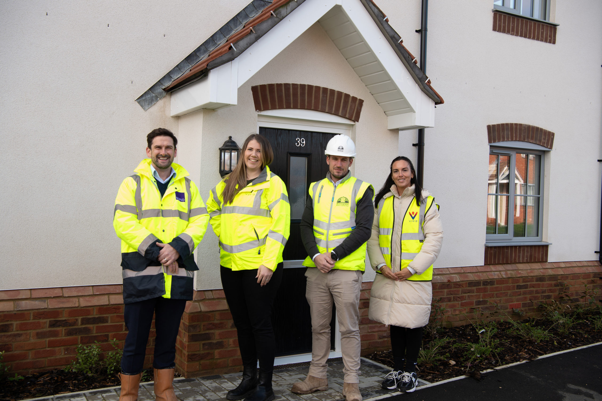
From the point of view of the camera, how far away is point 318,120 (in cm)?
466

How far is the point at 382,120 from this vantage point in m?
5.02

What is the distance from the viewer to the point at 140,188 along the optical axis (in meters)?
3.14

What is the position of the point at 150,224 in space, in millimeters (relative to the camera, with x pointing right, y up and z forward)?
(-971, -158, 3133)

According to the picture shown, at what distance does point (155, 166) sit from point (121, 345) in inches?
71.2

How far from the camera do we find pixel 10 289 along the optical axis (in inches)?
150

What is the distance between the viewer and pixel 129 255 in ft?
10.2

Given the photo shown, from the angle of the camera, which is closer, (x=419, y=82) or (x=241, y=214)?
(x=241, y=214)

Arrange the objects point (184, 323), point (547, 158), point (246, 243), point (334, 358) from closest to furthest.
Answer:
point (246, 243), point (184, 323), point (334, 358), point (547, 158)

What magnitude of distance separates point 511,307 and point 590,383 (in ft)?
6.50

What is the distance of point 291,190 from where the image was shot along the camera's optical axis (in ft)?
15.1

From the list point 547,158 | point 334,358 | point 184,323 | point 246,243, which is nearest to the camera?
point 246,243

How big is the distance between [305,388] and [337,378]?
53 cm

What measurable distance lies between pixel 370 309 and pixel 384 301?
194 millimetres

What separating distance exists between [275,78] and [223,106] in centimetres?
80

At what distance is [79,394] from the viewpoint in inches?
143

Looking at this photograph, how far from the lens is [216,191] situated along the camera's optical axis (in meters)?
3.71

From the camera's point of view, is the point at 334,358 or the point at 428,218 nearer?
the point at 428,218

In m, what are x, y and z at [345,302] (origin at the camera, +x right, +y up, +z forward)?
(0.34, -0.79, 3.75)

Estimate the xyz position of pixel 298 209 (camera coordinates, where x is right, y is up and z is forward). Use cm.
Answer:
(-3, -9, 467)

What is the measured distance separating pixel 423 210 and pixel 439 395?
153 centimetres

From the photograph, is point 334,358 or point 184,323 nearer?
point 184,323

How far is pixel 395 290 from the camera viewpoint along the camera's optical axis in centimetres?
397
